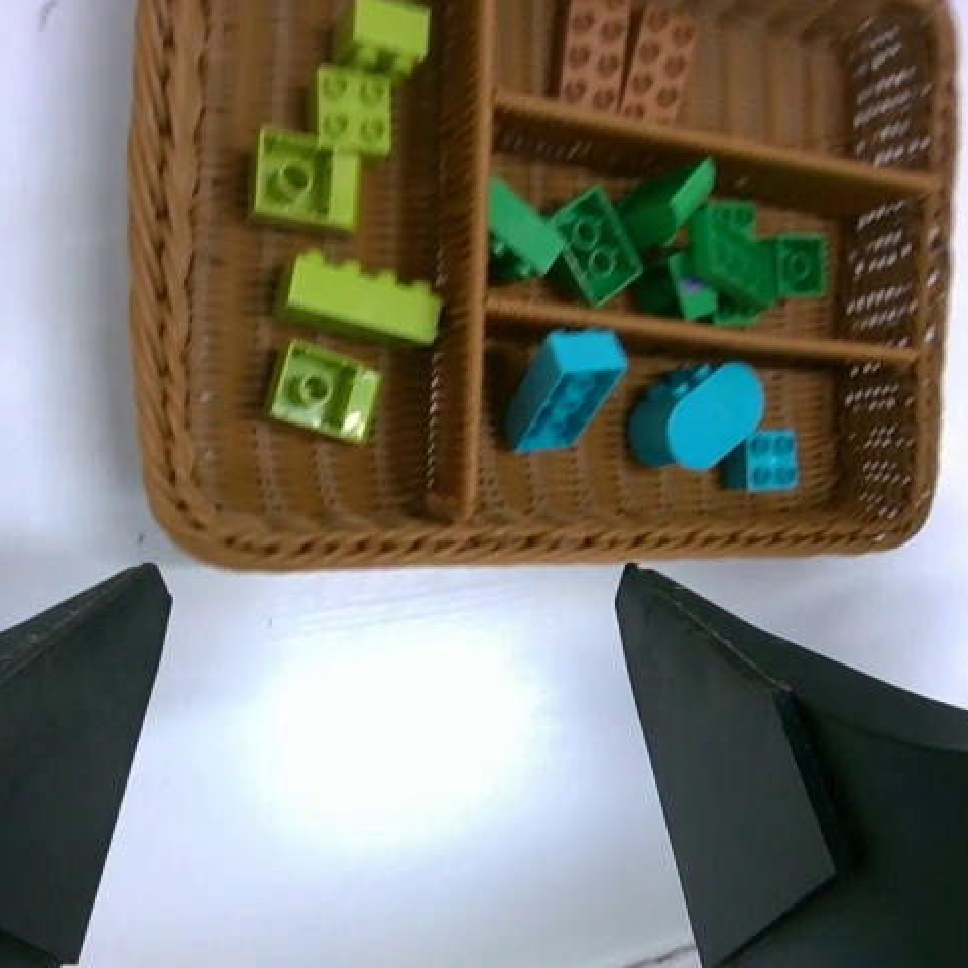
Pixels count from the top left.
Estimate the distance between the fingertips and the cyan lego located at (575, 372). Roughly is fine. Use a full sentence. The cyan lego located at (575, 372) sits 21 centimetres from the gripper's fingertips.
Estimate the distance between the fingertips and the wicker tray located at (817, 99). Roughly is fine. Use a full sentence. The wicker tray sits 43 centimetres from the gripper's fingertips.
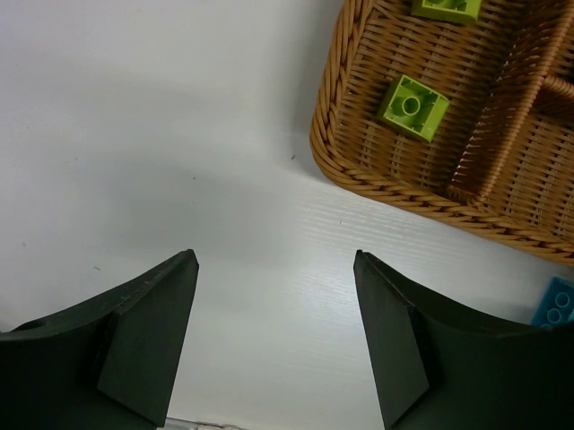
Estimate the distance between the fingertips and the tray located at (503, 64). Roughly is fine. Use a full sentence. The tray sits 24 centimetres from the gripper's fingertips.
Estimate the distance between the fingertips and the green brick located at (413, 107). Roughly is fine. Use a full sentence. The green brick located at (413, 107) sits 17 centimetres from the gripper's fingertips.
